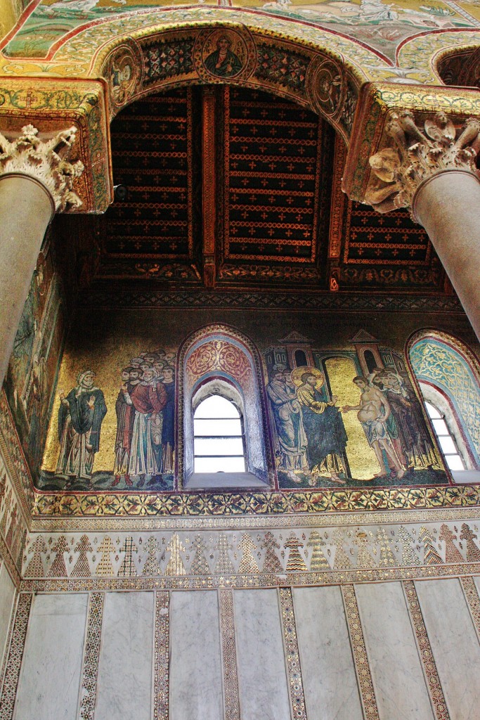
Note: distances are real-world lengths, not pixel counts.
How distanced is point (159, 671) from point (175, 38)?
21.6ft

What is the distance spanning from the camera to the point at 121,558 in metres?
6.75

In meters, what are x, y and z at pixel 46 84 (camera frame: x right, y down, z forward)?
(-1.79, -2.54, 5.95)

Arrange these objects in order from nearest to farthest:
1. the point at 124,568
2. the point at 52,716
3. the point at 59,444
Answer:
1. the point at 52,716
2. the point at 124,568
3. the point at 59,444

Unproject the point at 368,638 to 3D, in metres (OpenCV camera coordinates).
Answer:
(1.26, 2.73, 6.32)

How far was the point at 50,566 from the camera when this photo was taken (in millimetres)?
6641

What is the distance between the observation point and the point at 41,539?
6.88 m

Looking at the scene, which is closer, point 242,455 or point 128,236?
point 242,455

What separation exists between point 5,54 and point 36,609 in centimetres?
549

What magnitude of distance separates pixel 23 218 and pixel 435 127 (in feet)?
12.6

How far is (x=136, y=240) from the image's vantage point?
1012 centimetres

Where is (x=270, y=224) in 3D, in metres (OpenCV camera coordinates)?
(0.49, -2.15, 10.27)

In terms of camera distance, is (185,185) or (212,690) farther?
(185,185)

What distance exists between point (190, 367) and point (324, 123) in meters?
4.11

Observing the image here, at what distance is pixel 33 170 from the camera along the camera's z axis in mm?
5336

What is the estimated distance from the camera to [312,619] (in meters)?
6.41

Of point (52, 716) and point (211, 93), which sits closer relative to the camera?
point (52, 716)

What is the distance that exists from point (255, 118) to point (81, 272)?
3426 mm

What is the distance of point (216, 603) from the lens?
6488mm

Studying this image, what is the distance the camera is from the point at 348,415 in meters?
8.45

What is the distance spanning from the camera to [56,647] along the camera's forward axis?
6.05 m

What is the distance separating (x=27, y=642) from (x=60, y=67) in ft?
18.1

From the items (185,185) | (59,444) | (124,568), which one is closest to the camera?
(124,568)
